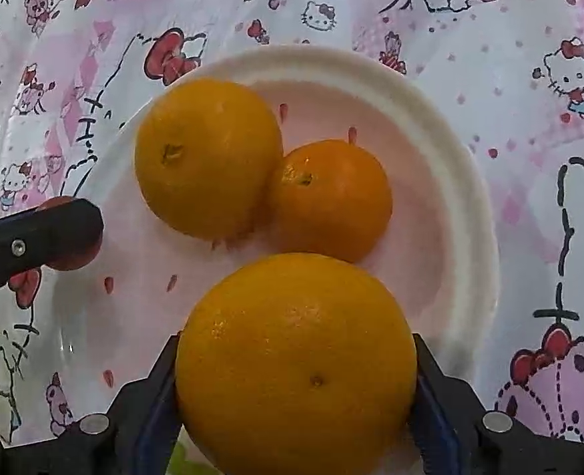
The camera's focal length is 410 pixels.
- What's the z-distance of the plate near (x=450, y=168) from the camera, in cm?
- It's about 12.6 cm away.
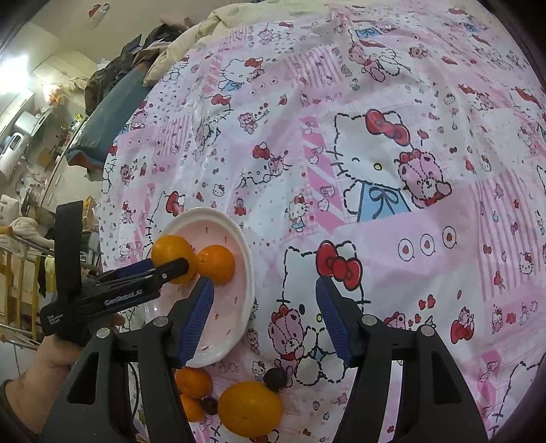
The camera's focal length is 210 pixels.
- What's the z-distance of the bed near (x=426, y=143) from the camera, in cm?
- It's about 15.1 cm away.
